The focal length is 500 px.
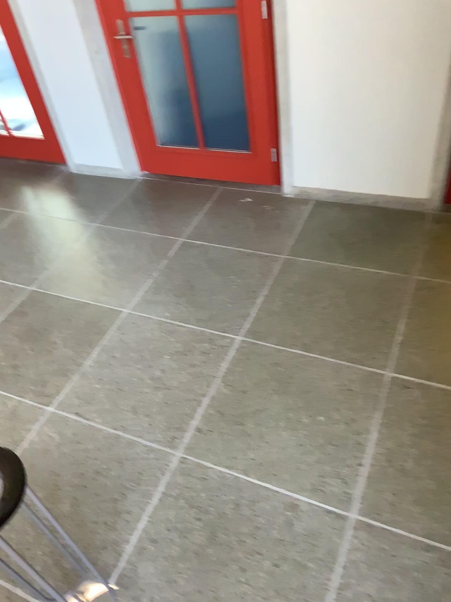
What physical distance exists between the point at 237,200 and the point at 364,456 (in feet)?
6.67

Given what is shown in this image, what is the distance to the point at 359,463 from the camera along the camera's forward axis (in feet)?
6.39

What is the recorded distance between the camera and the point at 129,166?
383cm

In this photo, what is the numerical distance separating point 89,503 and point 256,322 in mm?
1154

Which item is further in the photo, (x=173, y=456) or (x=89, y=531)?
(x=173, y=456)

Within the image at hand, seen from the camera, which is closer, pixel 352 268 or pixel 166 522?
pixel 166 522

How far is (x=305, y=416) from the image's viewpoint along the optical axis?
7.03 ft

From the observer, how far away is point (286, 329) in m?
2.52

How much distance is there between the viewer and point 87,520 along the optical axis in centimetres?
192

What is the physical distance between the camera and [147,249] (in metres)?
3.18

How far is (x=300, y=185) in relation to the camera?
333 centimetres

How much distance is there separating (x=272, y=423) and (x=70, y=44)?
2798 millimetres

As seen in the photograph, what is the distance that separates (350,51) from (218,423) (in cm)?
204

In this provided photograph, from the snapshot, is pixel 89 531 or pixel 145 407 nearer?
pixel 89 531

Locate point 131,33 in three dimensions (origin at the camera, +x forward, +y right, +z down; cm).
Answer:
(322, -60, -169)

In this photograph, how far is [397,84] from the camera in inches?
106

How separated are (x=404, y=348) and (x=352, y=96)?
4.78 feet

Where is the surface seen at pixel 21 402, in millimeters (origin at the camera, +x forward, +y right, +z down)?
(2412, -983, 519)

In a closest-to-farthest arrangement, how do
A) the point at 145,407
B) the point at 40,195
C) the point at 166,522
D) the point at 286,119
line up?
the point at 166,522
the point at 145,407
the point at 286,119
the point at 40,195

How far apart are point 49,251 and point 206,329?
1373 mm

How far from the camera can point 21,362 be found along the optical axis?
2604mm

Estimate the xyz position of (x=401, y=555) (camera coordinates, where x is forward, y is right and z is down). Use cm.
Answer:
(169, 60, 88)

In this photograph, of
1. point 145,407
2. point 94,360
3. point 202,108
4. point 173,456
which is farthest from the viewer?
point 202,108
